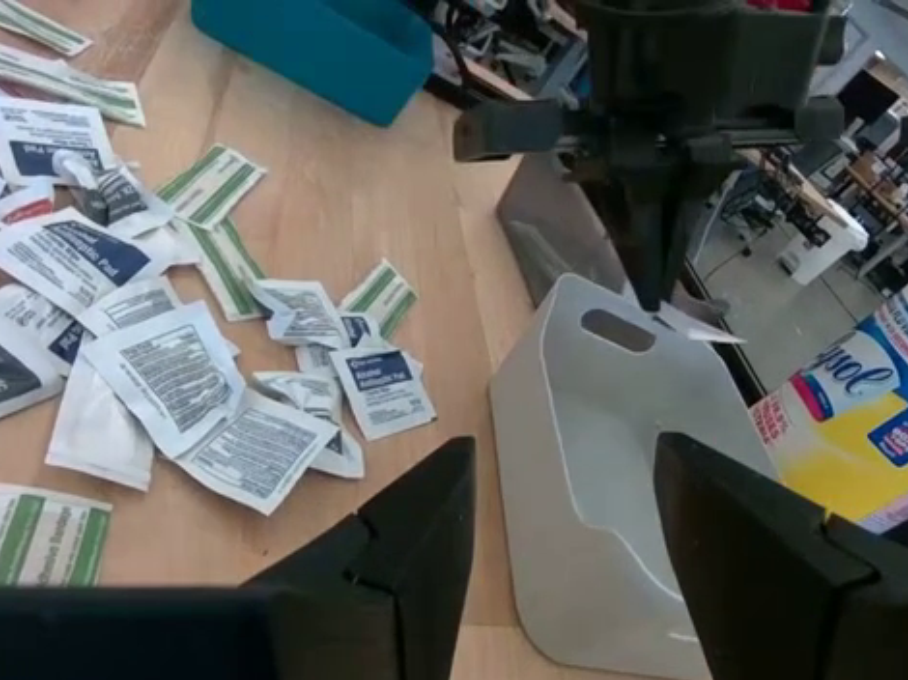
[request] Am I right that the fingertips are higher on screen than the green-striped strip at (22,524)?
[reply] Yes.
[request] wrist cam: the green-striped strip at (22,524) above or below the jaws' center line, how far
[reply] Down 67 millimeters.
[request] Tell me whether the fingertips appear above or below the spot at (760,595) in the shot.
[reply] Above.
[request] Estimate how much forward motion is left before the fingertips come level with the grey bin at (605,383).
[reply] 295 millimeters.
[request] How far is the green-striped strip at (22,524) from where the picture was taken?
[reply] 199 millimeters.
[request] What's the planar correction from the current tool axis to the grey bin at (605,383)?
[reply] Right 57 millimeters and down 116 millimeters.
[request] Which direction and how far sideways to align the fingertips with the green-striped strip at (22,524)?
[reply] Left 166 millimeters.
